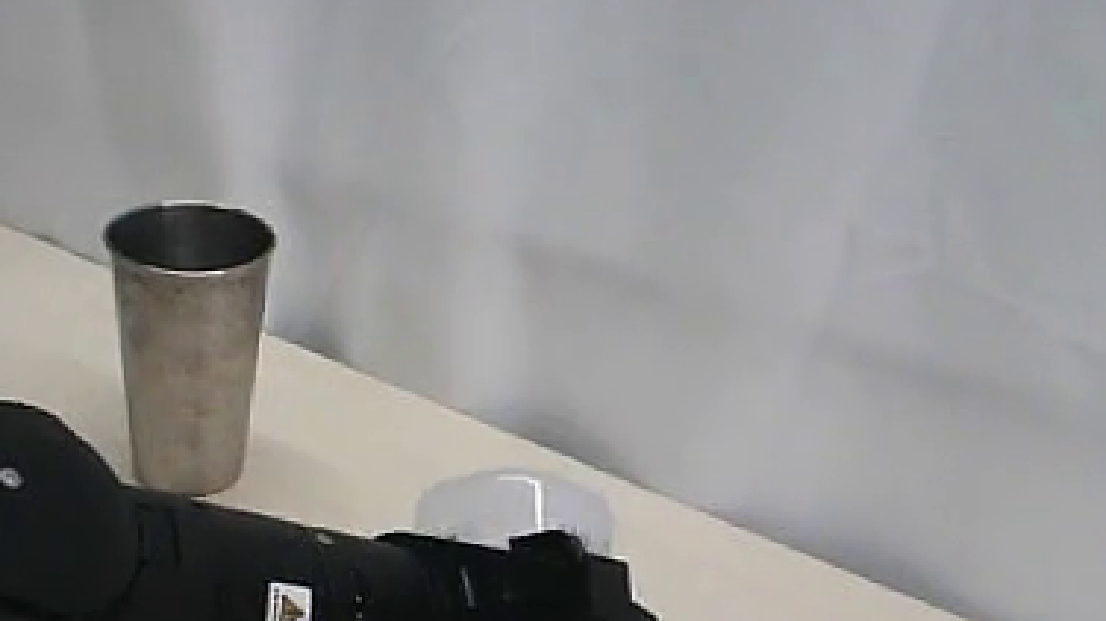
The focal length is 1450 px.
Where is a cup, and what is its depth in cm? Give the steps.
Position in the image: (183, 345)
Opposite edges: (122, 350), (257, 350)
Size in the image = 257 − 122 = 135 px
Physical size ≈ 7.2 cm
Distance from the camera = focal length × physical size ÷ size in the image = 1450 × 7.2 ÷ 135 = 77.3 cm
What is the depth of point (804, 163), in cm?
74.9
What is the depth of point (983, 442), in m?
0.760
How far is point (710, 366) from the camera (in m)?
0.828
